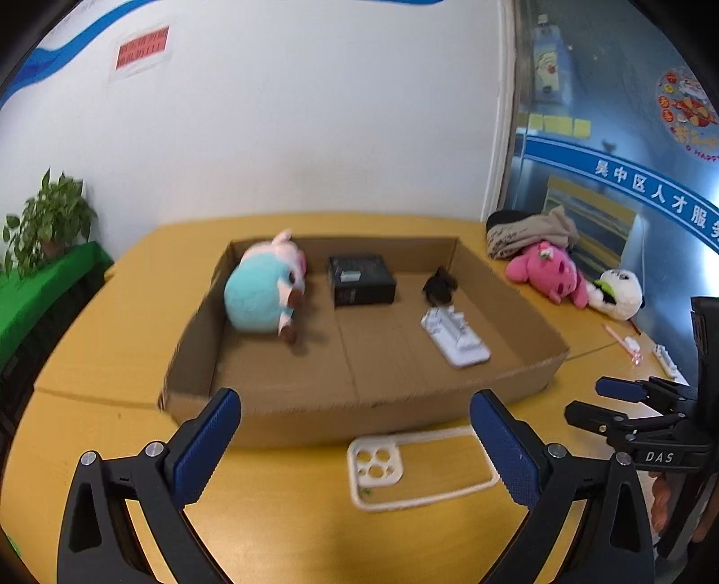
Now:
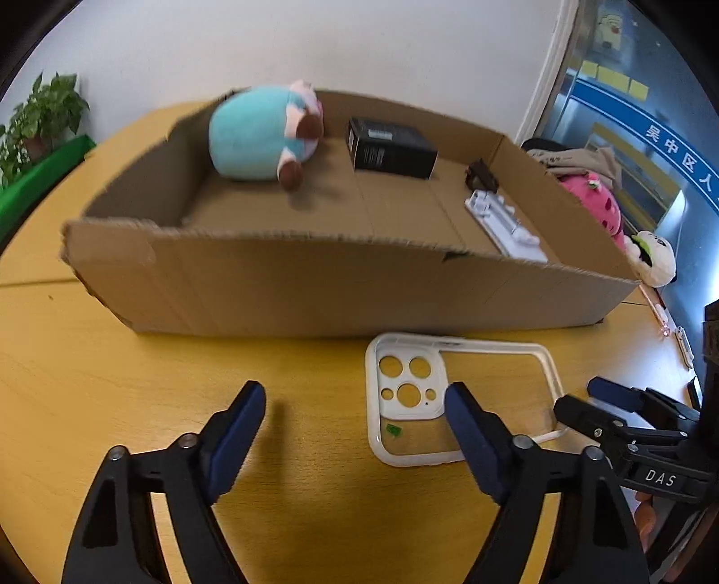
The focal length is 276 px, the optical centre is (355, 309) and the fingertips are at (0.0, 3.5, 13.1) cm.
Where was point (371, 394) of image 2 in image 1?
[351, 474]
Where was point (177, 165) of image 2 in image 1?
[206, 325]
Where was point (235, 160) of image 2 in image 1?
[248, 323]
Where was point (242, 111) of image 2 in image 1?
[247, 286]
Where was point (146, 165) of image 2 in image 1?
[189, 335]
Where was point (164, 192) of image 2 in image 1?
[203, 350]
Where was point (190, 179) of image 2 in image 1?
[215, 332]
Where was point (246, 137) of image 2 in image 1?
[254, 307]
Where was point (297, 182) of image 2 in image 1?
[293, 340]
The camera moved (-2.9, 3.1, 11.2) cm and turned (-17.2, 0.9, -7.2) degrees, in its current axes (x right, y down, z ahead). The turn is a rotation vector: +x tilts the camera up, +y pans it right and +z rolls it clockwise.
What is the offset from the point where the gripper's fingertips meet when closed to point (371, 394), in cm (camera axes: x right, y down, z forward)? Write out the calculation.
In image 1: (351, 474)
Lens distortion: too large to triangulate
Estimated depth: about 13.6 cm
Right of the camera = (x - centre x) * depth / focal length = (371 - 355) * 13.6 / 276 = 0.8 cm
Down from the camera = (y - centre y) * depth / focal length = (394 - 309) * 13.6 / 276 = 4.2 cm
Offset = (right, down, depth) - fingertips = (0.8, 4.2, 13.6) - (0.0, 3.5, 13.1) = (0.8, 0.7, 0.5) cm
Between the fingers? yes
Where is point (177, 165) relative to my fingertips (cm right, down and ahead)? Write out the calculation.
In image 1: (206, 325)
Lens distortion: too large to triangulate
Estimated depth: about 16.9 cm
Right of the camera: about -14.7 cm
Down from the camera: about -11.9 cm
Offset = (right, down, depth) - fingertips = (-14.7, -11.9, 16.9) - (0.0, 3.5, 13.1) = (-14.7, -15.4, 3.8) cm
Between the fingers? no
